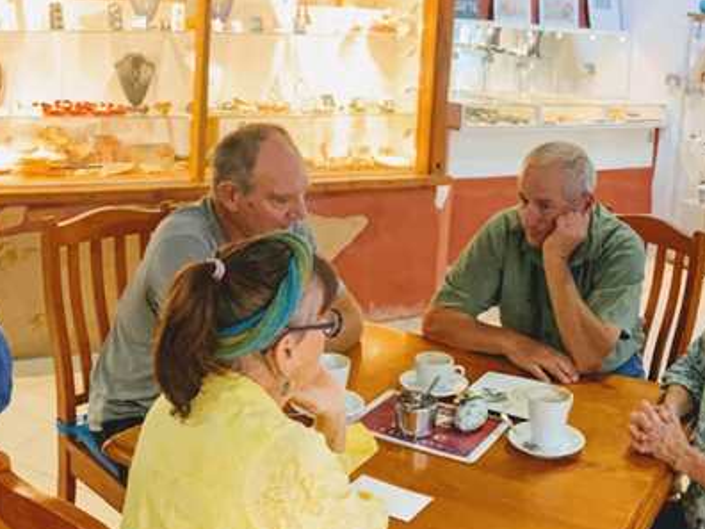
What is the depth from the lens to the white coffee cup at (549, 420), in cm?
220.1
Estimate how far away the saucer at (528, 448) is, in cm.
220.7
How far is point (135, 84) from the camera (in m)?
5.113
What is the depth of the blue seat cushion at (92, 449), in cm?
279.9
